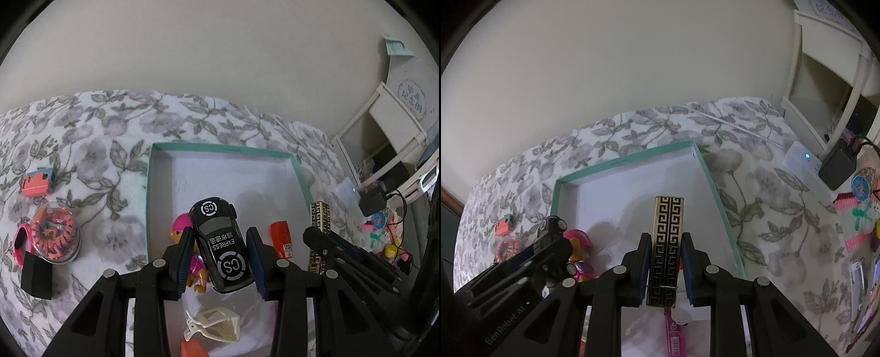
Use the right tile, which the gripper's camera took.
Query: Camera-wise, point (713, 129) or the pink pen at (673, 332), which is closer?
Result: the pink pen at (673, 332)
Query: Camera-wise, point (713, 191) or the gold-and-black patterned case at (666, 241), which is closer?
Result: the gold-and-black patterned case at (666, 241)
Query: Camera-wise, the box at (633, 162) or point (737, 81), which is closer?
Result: the box at (633, 162)
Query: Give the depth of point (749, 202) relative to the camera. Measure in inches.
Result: approximately 8.2in
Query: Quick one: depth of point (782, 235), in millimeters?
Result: approximately 176mm
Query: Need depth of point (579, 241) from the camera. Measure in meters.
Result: approximately 0.180m
